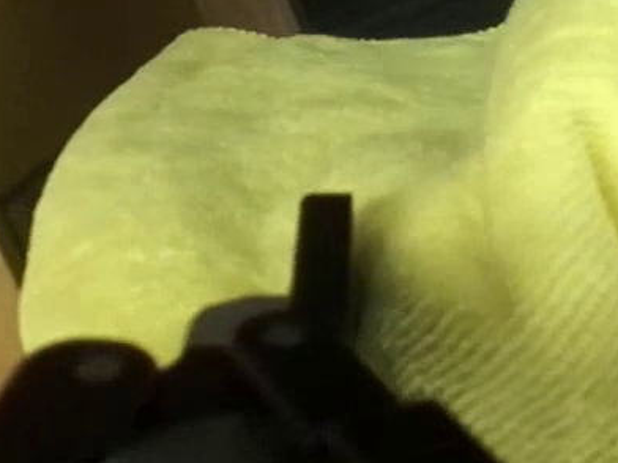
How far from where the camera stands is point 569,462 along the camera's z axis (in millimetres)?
142

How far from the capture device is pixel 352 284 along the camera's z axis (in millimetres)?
150

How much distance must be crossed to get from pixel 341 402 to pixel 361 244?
0.045m

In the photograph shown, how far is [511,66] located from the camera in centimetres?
14.6

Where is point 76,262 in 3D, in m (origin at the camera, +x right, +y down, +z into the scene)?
(-0.033, 0.004, 0.167)

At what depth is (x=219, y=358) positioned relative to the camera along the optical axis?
129 mm

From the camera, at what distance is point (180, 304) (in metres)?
0.158

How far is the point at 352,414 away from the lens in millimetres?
104

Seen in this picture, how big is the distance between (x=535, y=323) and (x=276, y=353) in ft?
0.119

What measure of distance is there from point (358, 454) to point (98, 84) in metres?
0.263

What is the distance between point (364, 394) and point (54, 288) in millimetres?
70

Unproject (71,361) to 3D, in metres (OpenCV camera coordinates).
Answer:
(-0.023, 0.013, 0.117)

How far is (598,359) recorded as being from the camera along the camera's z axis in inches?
5.47

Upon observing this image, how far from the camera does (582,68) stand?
138mm

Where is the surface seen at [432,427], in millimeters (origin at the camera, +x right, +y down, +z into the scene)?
(11, 17, 101)

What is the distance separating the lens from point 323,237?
5.90 inches
